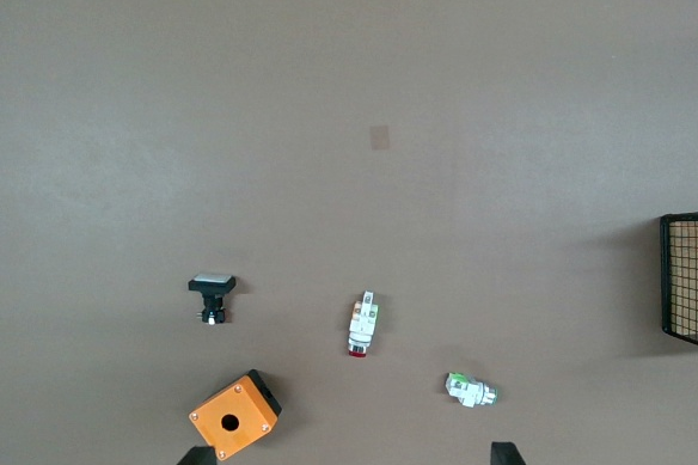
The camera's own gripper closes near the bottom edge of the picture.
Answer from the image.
* **forward gap from the jaw tips along the gripper's pointing direction to the orange box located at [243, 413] (centimeters):** 38.6
* **the orange box side relative to gripper (left/right):** left
